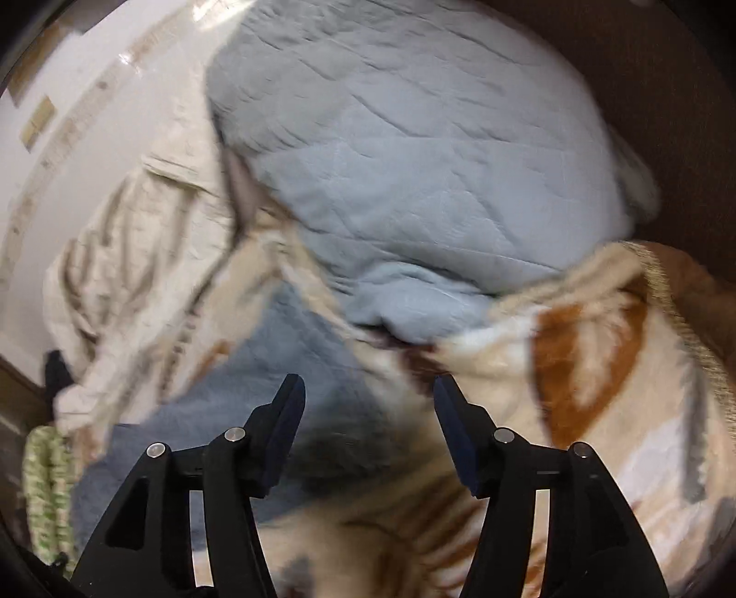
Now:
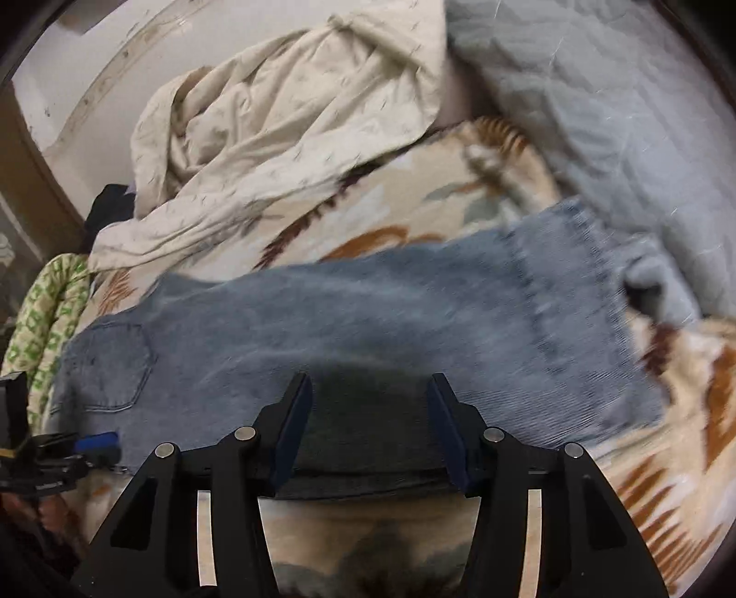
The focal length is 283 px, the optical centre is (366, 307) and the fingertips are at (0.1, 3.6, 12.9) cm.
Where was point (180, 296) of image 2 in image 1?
[123, 440]
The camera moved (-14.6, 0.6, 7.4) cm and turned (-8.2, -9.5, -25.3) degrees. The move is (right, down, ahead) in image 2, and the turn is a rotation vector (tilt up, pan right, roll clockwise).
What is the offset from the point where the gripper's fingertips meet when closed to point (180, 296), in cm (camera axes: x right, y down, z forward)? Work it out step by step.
In image 1: (123, 440)
Lens distortion: too large to triangulate
Depth by eye ≈ 26.5 cm
Right of the camera ≈ -20.7 cm
Down from the camera ≈ -1.1 cm
Offset = (right, down, depth) − fingertips = (-20.7, -1.1, 26.5) − (0.1, 3.6, 12.9) = (-20.8, -4.7, 13.6) cm
Would closing now pinch that exact spot? no
